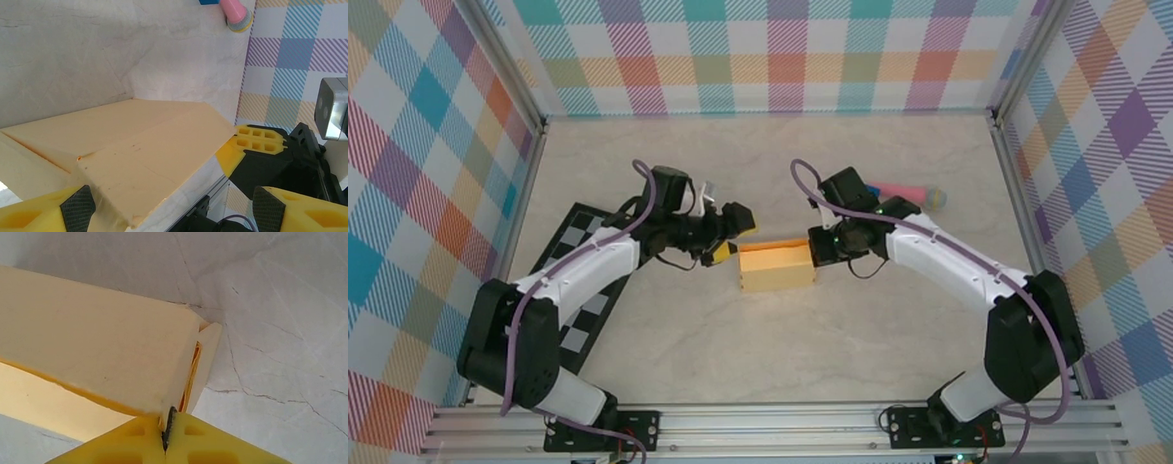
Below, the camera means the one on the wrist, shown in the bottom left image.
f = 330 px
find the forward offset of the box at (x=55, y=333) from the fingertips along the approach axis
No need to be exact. Close to 3 centimeters.
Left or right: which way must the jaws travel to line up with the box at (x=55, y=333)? Left, that's it.
